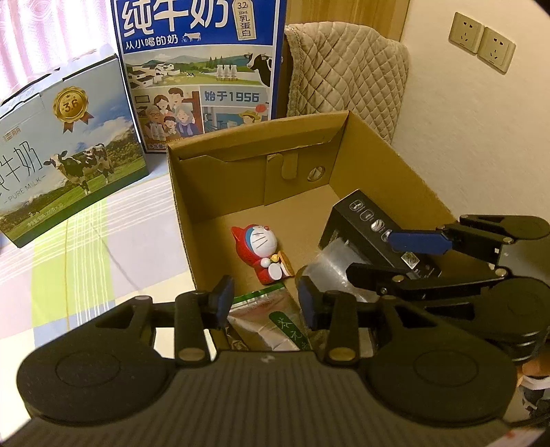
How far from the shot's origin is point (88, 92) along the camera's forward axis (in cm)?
22.1

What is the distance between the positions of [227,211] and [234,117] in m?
0.138

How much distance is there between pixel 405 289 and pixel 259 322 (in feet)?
0.460

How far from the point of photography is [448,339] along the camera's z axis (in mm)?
55

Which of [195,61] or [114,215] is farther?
[114,215]

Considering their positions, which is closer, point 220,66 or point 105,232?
point 220,66

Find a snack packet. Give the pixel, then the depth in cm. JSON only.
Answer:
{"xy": [272, 316], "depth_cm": 22.9}

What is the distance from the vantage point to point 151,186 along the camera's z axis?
0.362 m

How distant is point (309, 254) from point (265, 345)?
0.437 ft

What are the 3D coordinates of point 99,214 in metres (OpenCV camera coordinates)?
(-0.252, -0.008, 0.324)

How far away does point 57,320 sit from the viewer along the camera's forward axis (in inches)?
8.81

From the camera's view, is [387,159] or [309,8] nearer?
[387,159]

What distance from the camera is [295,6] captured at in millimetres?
352

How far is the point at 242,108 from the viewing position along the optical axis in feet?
1.101

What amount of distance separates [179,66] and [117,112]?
0.101m

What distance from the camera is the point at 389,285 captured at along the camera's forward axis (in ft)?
0.449

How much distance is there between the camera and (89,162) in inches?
11.26

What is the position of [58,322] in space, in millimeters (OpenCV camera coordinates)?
(-263, 130, 222)
